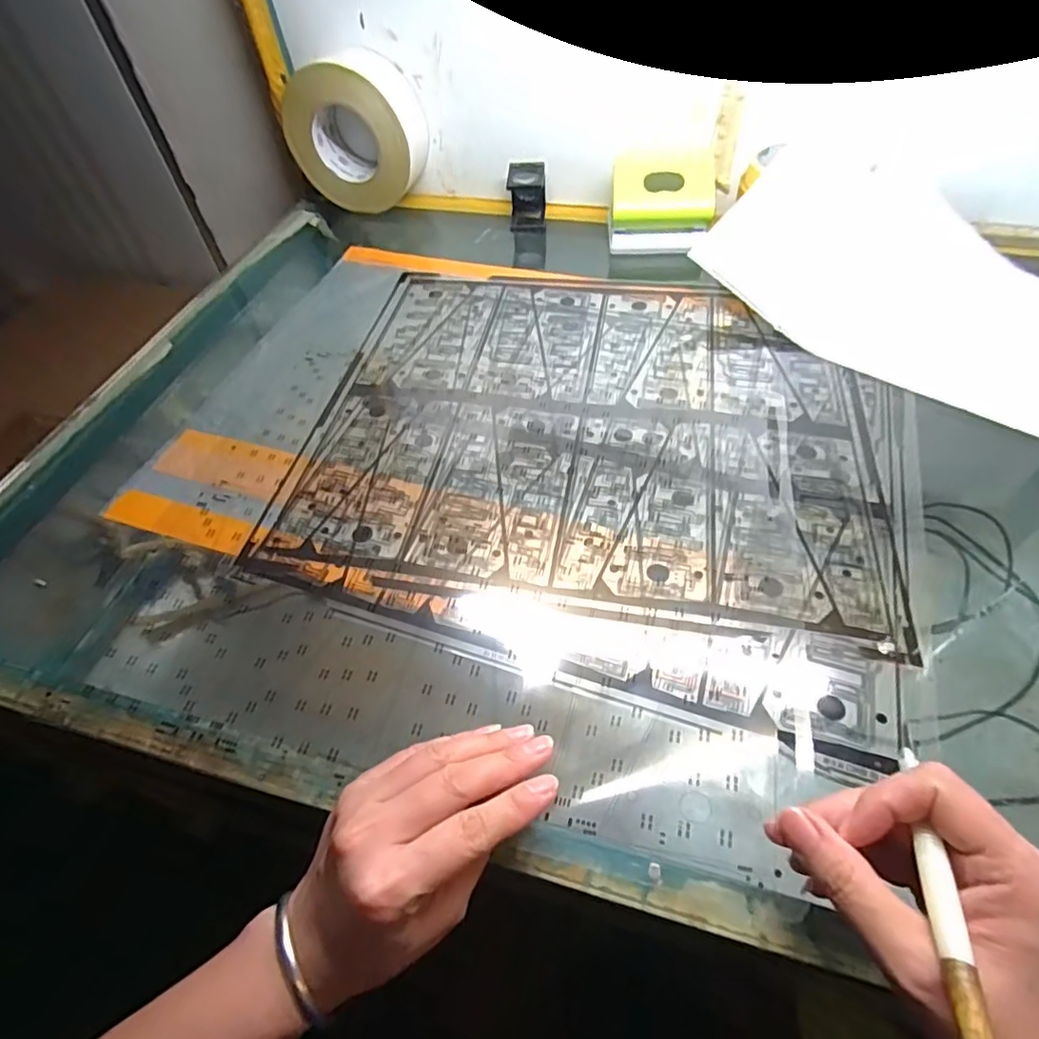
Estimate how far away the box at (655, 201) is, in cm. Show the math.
Opposite edges: (609, 203), (715, 203)
Real size ≈ 10.7 cm
Size in the image = 715 - 609 = 106 px
Focal length ≈ 570 px
Depth = focal length * real size / size in the image = 570 * 10.7 / 106 = 57.5 cm
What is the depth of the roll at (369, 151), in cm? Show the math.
Opposite edges: (354, 48), (354, 213)
Real size ≈ 18.2 cm
Size in the image = 213 - 48 = 165 px
Depth = focal length * real size / size in the image = 570 * 18.2 / 165 = 62.9 cm
